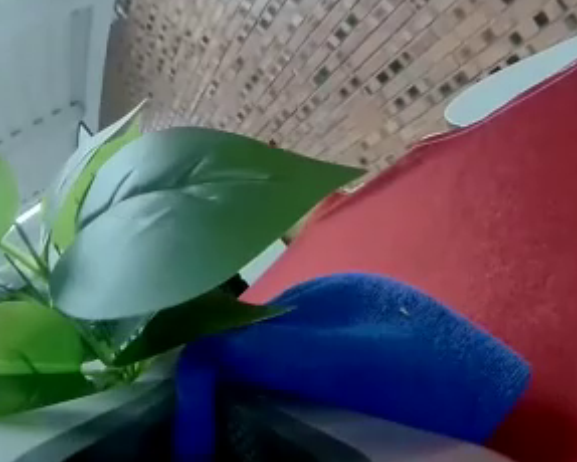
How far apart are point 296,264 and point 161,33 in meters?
1.988

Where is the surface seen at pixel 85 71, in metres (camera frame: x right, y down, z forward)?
(-2.088, -1.781, 2.571)

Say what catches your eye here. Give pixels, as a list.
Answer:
- cloth (376, 354)

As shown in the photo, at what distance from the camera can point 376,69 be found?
1234 mm

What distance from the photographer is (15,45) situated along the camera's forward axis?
1593mm

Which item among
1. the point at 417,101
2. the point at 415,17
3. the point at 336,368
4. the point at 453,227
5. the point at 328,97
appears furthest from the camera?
the point at 328,97

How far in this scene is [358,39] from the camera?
3.895ft

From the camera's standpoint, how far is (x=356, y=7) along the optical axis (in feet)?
3.630

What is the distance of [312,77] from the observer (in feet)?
4.596

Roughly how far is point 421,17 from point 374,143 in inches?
22.96

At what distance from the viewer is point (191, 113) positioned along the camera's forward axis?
197.5 cm

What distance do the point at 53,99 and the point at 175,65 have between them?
1955 millimetres

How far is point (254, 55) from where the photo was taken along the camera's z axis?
147.0 cm

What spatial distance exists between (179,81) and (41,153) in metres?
2.687

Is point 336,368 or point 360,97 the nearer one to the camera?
point 336,368

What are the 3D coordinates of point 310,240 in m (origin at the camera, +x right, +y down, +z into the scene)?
(0.032, 0.013, 0.445)

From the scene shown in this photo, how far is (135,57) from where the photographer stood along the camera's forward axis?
190.1 centimetres

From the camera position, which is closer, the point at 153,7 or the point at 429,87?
the point at 429,87
